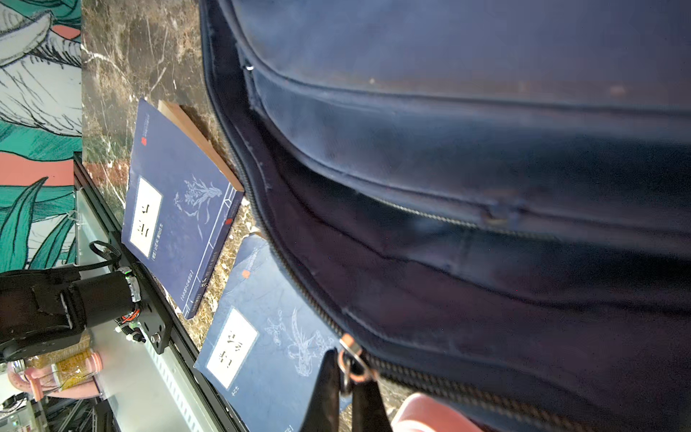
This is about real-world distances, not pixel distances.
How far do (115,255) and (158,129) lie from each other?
0.877 feet

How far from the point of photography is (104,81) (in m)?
0.343

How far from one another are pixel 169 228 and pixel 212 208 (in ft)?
0.266

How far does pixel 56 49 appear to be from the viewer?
15.47 inches

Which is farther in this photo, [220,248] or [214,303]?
[214,303]

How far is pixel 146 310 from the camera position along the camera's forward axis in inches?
13.91

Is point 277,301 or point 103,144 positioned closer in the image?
point 277,301

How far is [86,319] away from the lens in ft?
1.019

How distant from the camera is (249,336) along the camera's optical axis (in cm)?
21.3

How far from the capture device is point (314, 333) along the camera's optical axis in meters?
0.177

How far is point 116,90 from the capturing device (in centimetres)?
32.6

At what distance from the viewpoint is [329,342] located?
0.562ft

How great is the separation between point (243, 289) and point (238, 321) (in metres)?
0.034

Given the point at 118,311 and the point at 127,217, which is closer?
the point at 127,217

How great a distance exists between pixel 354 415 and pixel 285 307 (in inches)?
5.05

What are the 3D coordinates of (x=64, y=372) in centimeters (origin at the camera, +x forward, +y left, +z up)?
(54.7, 63.3, -31.5)

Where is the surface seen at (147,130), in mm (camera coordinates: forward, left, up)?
(232, 188, 84)
